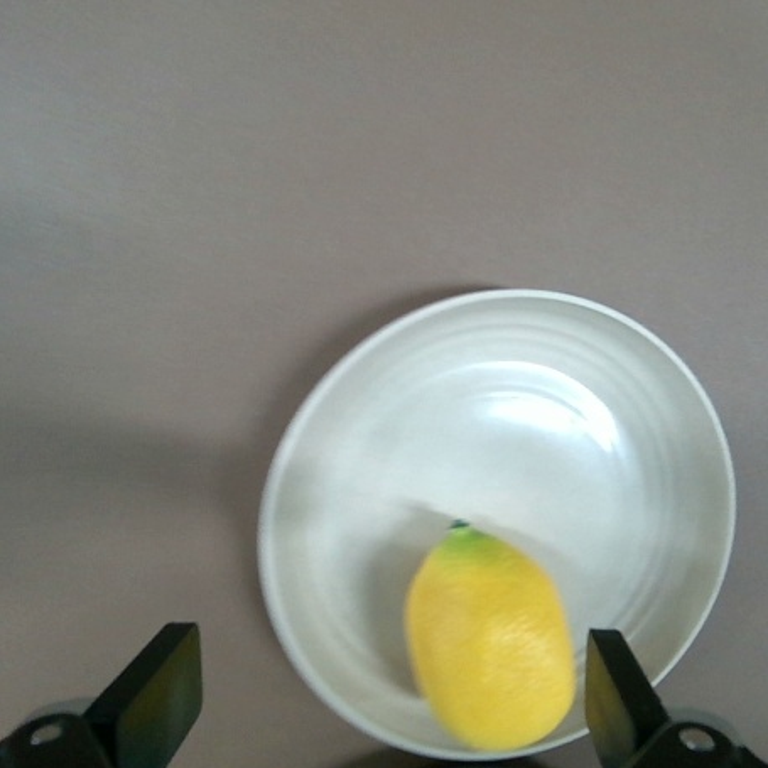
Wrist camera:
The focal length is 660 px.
Depth-wise, along the approach, the lemon lies in front of the fingers by 6.7 cm.
Measured left/right from the fingertips, the lemon sits 2.8 cm to the right.
